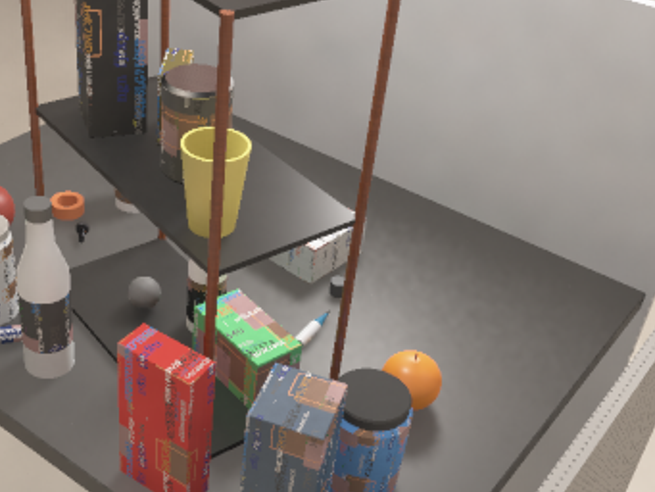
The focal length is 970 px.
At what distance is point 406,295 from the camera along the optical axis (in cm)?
134.8

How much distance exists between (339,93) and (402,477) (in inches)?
27.71

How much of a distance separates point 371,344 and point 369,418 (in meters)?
0.288

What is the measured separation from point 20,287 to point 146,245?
314 millimetres

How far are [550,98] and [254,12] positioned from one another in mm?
694

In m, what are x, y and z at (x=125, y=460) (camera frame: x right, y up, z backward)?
(-0.214, -0.229, -1.016)

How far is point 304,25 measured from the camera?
155.0 cm

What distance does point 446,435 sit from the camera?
1139 millimetres

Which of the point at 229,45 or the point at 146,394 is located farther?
the point at 146,394

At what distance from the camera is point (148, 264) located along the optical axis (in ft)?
4.348

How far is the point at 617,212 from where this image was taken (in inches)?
54.57

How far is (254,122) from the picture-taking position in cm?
170.0

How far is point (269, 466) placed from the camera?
2.879 feet

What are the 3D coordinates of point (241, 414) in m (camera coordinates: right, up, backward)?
(-0.100, -0.194, -1.114)

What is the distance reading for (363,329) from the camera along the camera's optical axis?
1277 millimetres
